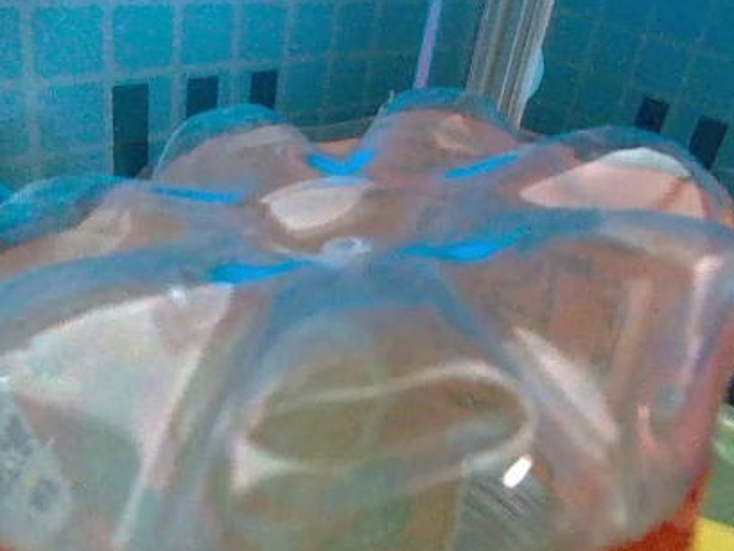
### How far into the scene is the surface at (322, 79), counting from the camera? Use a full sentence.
The picture puts the surface at (322, 79) at a depth of 43.9 centimeters.

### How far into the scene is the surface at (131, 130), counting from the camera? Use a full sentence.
The picture puts the surface at (131, 130) at a depth of 35.7 centimeters.

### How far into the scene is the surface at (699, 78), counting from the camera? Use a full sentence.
The picture puts the surface at (699, 78) at a depth of 46.9 centimeters.

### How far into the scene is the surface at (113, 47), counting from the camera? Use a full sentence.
The picture puts the surface at (113, 47) at a depth of 32.9 centimeters.

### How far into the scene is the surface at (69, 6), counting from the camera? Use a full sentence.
The picture puts the surface at (69, 6) at a depth of 30.5 centimeters.

